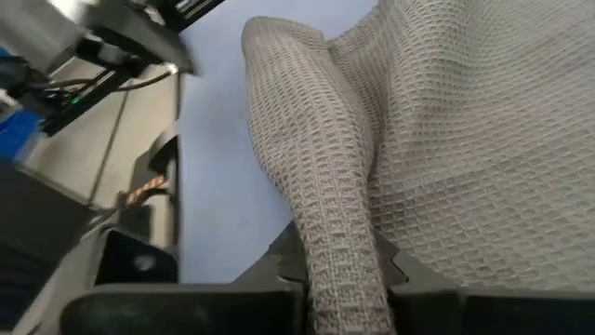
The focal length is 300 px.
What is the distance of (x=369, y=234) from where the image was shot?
7.4cm

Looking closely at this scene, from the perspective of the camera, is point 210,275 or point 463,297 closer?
point 463,297

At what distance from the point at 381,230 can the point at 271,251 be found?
62mm

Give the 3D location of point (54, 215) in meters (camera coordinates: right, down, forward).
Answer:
(-1.547, 0.293, 1.890)

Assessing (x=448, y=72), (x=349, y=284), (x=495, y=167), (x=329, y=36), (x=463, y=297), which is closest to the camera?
(x=463, y=297)

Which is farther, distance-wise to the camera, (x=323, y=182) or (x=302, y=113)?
(x=302, y=113)

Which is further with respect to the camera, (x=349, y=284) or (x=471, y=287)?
(x=471, y=287)

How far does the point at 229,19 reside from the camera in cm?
36.7

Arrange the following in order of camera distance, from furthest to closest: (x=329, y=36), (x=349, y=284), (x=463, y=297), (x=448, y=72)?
(x=329, y=36), (x=448, y=72), (x=349, y=284), (x=463, y=297)

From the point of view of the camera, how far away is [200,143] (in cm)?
23.1

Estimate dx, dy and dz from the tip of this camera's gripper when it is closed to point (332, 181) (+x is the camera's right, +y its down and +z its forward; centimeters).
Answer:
(-0.1, -1.5, -2.6)

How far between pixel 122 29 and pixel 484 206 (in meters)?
0.215

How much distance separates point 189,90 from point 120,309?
11.61 inches

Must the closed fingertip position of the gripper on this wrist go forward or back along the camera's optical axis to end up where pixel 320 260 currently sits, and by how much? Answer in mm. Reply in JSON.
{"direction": "back", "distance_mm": 40}

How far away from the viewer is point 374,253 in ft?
0.232

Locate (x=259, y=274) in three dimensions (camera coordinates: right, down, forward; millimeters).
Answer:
(-8, 21, 61)

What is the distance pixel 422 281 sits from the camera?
59mm

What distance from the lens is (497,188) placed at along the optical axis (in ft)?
0.348

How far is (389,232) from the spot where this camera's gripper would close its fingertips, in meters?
0.027

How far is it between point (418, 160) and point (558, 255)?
0.178 ft

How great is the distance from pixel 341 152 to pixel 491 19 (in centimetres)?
13.0

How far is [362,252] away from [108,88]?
538mm

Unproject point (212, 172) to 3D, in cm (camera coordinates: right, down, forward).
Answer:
(-5.8, 0.2, 20.3)

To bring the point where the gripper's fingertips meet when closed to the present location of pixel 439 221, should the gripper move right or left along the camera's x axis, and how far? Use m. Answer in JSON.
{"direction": "right", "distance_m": 0.041}

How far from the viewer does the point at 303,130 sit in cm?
10.0

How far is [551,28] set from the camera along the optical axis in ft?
0.442

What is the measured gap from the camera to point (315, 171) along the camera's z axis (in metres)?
0.087
